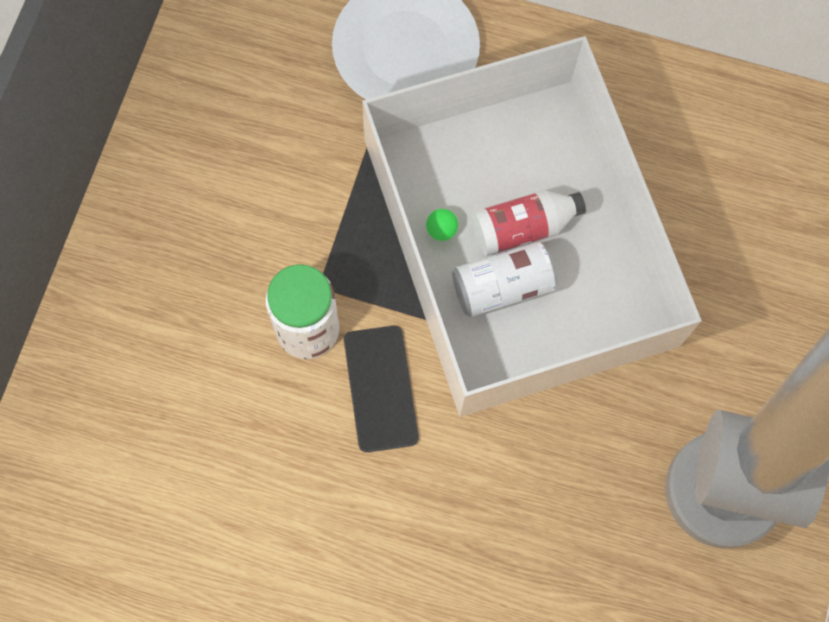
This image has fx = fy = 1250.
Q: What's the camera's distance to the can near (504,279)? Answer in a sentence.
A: The range from the camera to the can near (504,279) is 1.56 m.
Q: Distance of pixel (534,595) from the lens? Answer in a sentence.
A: In this image, the depth of pixel (534,595) is roughly 1.52 m.
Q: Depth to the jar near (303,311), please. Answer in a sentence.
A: The jar near (303,311) has a depth from the camera of 1.45 m.
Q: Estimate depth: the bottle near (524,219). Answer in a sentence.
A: From the lens, the bottle near (524,219) is about 1.59 m away.
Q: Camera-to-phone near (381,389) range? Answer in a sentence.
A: The image puts the phone near (381,389) at a depth of 1.58 m.
